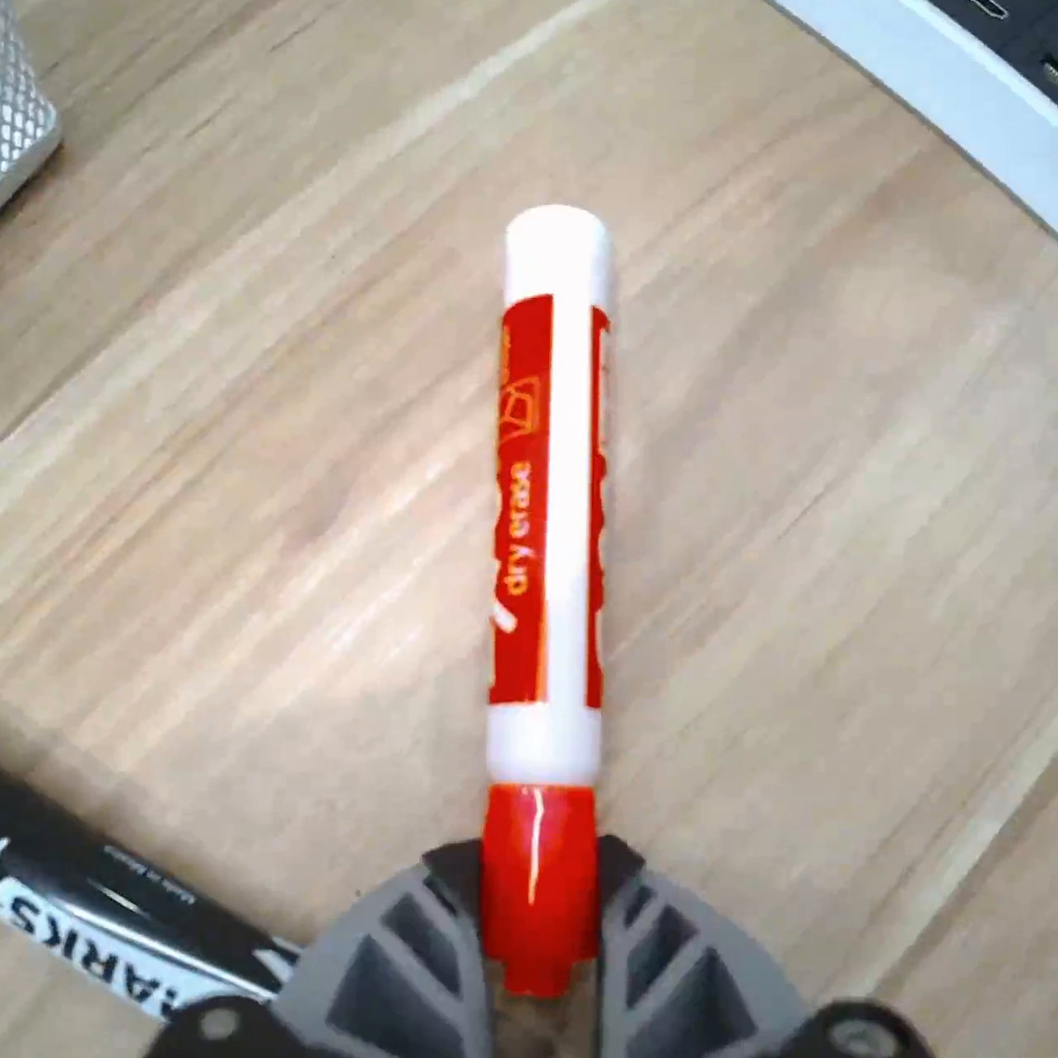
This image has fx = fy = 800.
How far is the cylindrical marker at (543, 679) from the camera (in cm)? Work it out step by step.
Physical span ≈ 11.7 cm
Opposite edges: (536, 998), (555, 206)
Span in pixels = √((555 − 536)² + (998 − 206)²) = 792 px
Distance = focal length × physical span ÷ span in pixels = 800 × 11.7 ÷ 792 = 11.8 cm
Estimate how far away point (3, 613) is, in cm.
12.5
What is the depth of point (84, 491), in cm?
13.0
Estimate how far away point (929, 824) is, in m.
0.13
